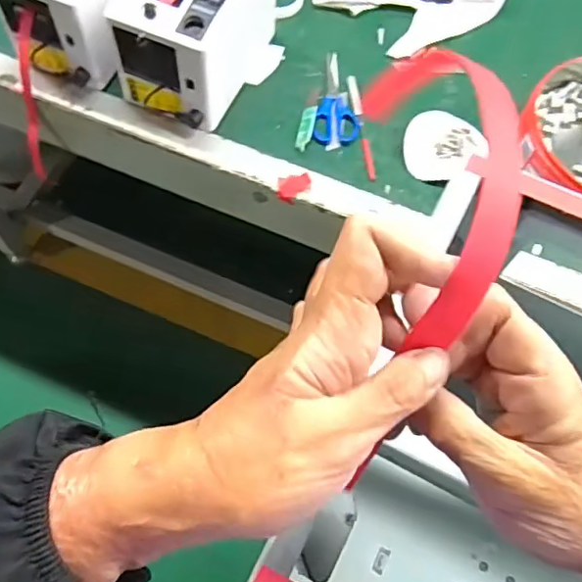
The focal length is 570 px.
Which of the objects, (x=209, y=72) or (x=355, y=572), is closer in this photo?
(x=355, y=572)

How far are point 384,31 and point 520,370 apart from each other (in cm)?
76.5

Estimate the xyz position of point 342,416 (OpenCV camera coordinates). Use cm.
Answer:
(1.7, 4.1, 18.5)

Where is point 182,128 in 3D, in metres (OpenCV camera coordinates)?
(-0.142, -0.210, 0.750)

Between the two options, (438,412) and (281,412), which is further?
(438,412)

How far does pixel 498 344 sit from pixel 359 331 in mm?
57

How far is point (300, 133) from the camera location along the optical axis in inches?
30.07

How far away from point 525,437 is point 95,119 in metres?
0.700

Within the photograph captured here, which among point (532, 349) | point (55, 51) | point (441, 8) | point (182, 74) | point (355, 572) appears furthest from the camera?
point (441, 8)

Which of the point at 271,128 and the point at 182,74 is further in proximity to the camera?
the point at 271,128

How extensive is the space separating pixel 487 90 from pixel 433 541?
0.488m

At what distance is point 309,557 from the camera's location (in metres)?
0.354

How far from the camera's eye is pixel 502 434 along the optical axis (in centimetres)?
21.8

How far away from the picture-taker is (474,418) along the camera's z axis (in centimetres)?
21.4

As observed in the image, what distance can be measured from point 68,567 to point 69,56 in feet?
2.294

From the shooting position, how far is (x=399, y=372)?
0.199 meters

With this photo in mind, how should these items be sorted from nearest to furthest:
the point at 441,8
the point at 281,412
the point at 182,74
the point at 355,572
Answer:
the point at 281,412, the point at 355,572, the point at 182,74, the point at 441,8

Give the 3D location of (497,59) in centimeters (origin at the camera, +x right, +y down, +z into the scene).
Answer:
(28.8, -32.2, 81.8)

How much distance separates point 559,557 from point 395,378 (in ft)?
0.341

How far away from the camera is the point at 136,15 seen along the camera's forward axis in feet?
2.129

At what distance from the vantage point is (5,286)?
163.6 centimetres

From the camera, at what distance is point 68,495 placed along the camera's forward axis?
196 millimetres

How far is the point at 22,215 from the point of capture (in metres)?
1.401
